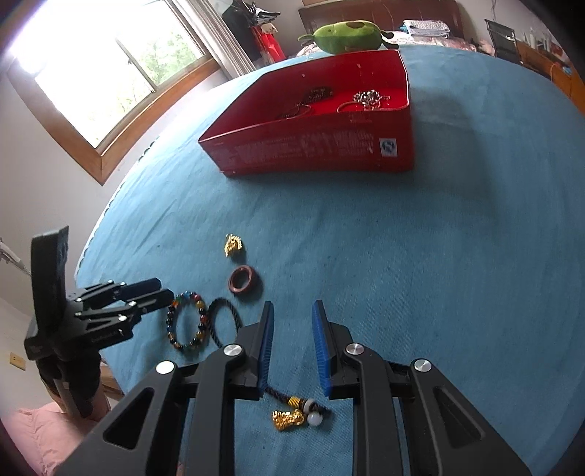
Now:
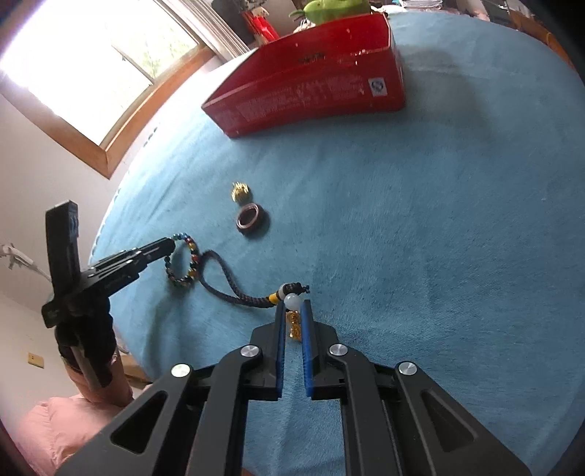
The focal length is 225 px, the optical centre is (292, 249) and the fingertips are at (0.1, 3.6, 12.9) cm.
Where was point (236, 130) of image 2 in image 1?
[233, 170]
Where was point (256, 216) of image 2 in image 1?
[249, 280]
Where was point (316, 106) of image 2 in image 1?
[320, 158]
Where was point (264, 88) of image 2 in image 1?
[265, 133]
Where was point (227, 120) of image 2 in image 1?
[224, 159]
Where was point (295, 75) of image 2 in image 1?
[300, 124]
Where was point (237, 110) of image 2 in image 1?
[235, 151]
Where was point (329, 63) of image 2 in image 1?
[340, 116]
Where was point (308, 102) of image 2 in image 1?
[311, 153]
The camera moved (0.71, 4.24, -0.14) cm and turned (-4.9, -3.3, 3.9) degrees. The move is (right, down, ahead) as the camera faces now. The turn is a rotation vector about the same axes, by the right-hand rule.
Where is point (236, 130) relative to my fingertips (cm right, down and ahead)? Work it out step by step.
Same point in image 1: (233, 170)
Lens distortion: too large to triangulate
Estimated depth ≈ 27.4 cm
Right of the camera ≈ -7.7 cm
Down from the camera ≈ -16.4 cm
From the fingertips = (right, down, depth) - fingertips = (-7.7, -16.4, 27.4) - (0.1, 3.6, 12.9) = (-7.8, -20.0, 14.5) cm
Would closing now pinch that exact spot? no
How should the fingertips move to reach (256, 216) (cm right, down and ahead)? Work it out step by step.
Same point in image 1: (249, 280)
Lens distortion: small
With the camera's turn undone = (249, 280) rotated by (4.9, 3.3, -3.9) degrees = (264, 263)
Disparity in y = 263 - 216 = 47 px
Pixels from centre = 263 - 249 = 14 px
Depth = (focal length × move down - pixels from centre × move ahead) / disparity = (225 × 4.24 - 14 × (-0.14)) / 47 = (954 - (-1.96)) / 47 = 955.96 / 47 = 20.3 cm
Right of the camera = (x - centre x) × depth / focal length = (256 - 292) × 20.3 / 225 = -3.2 cm
Down from the camera = (y - centre y) × depth / focal length = (216 - 249) × 20.3 / 225 = -3.0 cm
From the fingertips = (right, down, depth) - fingertips = (-3.2, -3.0, 20.3) - (0.1, 3.6, 12.9) = (-3.3, -6.6, 7.4) cm
Would closing now pinch that exact spot? no
